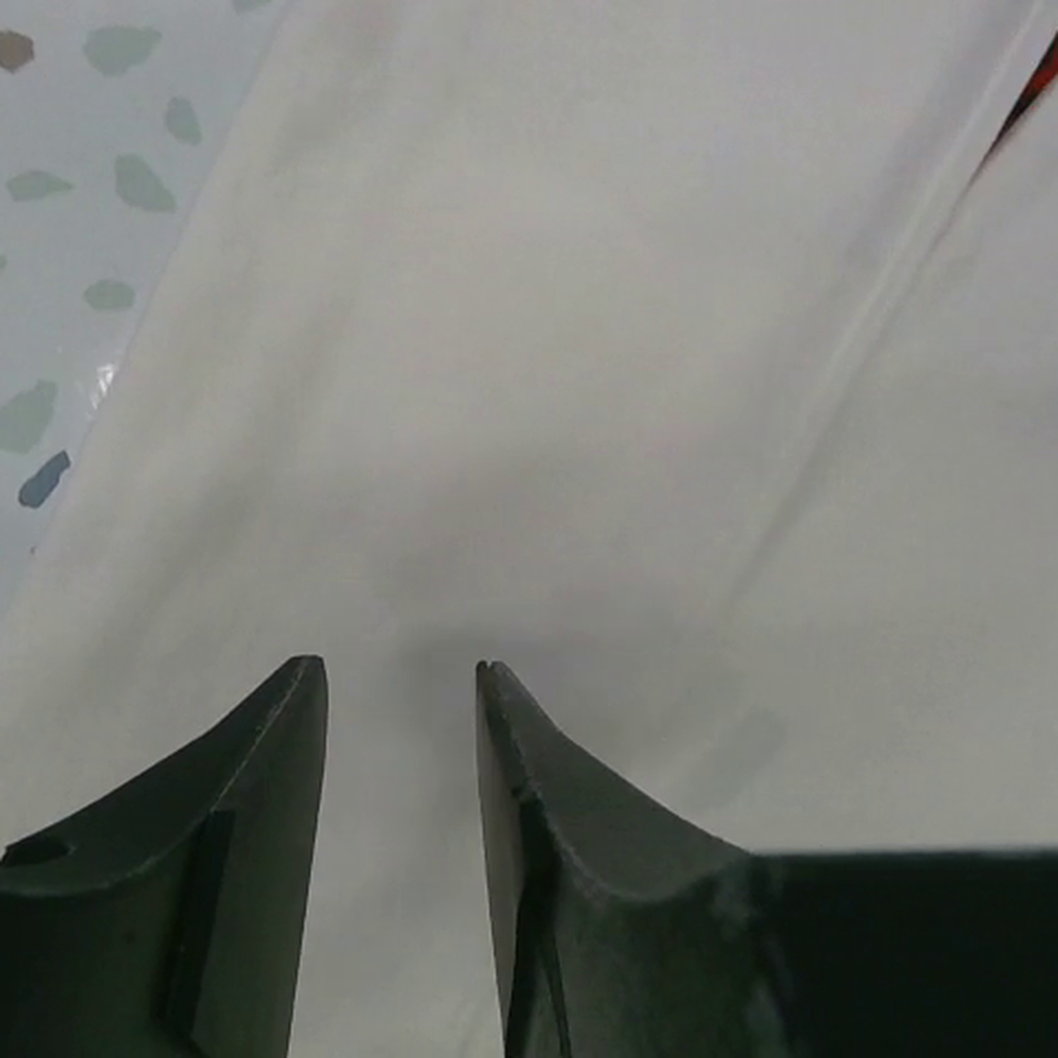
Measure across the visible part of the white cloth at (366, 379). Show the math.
Real size ≈ 13.8 cm
Endpoints: (163, 282), (744, 560)
Size in the image = √((744 − 163)² + (560 − 282)²) = 644 px
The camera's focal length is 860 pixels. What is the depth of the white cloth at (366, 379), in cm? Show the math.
Depth = focal length × real size / size in the image = 860 × 13.8 / 644 = 18.4 cm
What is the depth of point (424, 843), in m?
0.196
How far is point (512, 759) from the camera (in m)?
0.098
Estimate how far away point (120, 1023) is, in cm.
5.6
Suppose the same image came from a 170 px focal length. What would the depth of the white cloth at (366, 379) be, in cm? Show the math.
Depth = focal length × real size / size in the image = 170 × 13.8 / 644 = 3.6 cm
